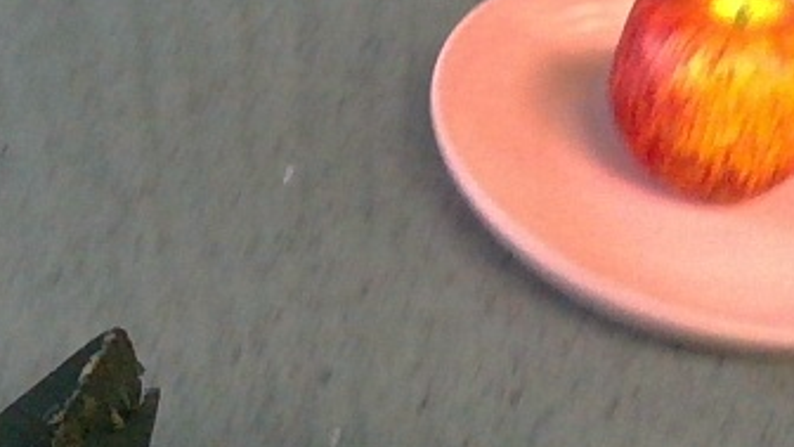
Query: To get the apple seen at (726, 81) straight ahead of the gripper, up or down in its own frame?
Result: Down.
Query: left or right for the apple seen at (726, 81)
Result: Right.
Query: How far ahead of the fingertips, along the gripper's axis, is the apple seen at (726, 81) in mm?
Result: Roughly 170 mm.
